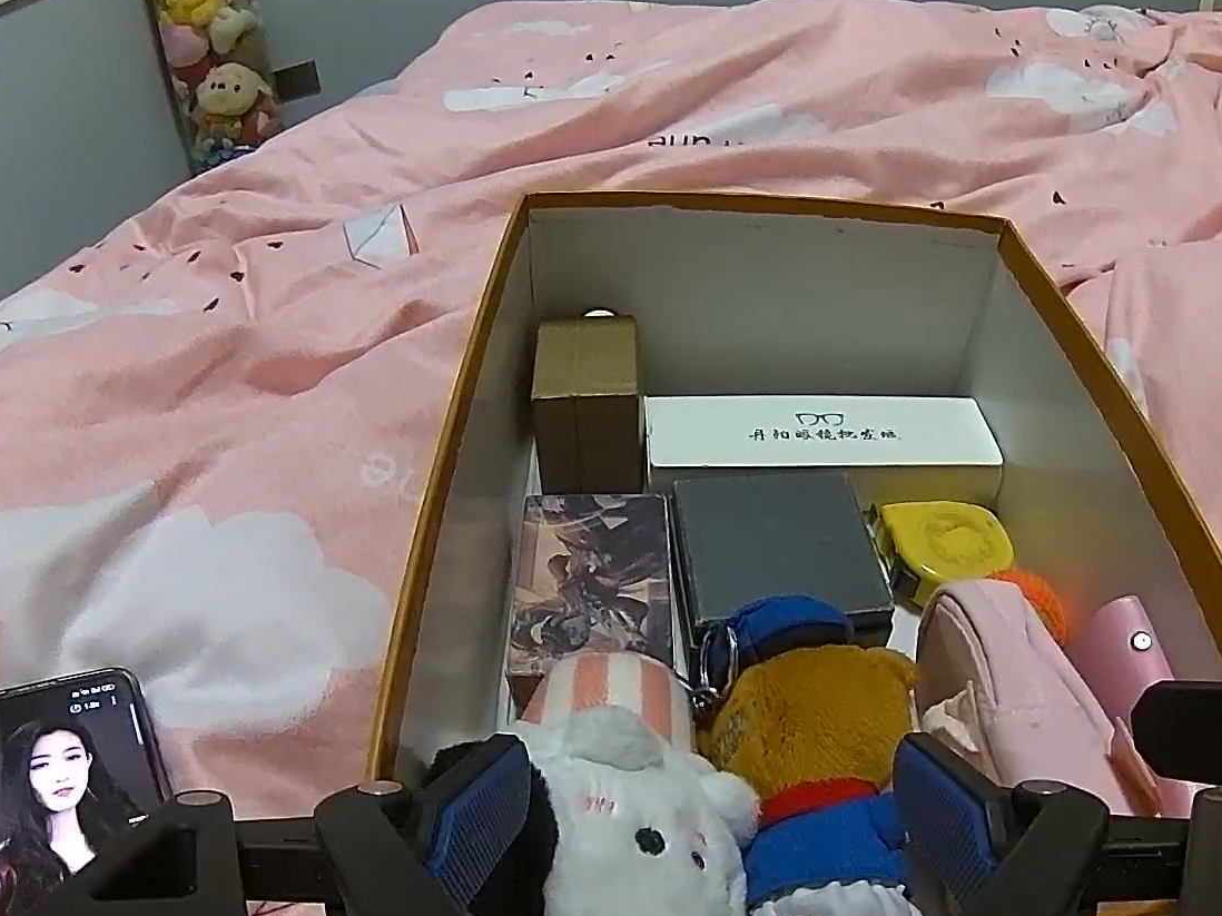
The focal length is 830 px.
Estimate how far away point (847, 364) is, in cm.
39.1
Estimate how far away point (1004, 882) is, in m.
0.07
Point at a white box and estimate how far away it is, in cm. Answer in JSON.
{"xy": [903, 449], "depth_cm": 34.5}
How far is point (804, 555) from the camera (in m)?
0.30
